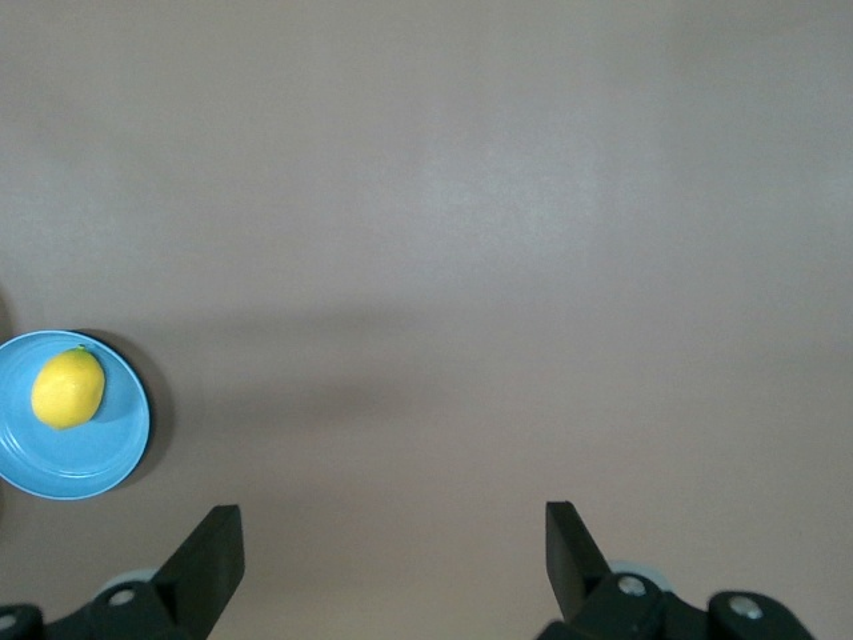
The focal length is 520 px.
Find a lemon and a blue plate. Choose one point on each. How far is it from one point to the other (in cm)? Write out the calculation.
Lemon: at (67, 386), depth ≈ 53.7 cm
Blue plate: at (107, 454), depth ≈ 59.9 cm
Difference in the image plane ≈ 8.7 cm
Depth difference = 59.9 − 53.7 = 6.2 cm
Straight-line distance = √(difference in the image plane² + depth difference²) = √(8.7² + 6.2²) = 10.7 cm
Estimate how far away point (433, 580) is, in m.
0.641
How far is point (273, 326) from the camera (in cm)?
59.5
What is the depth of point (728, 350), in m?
0.613
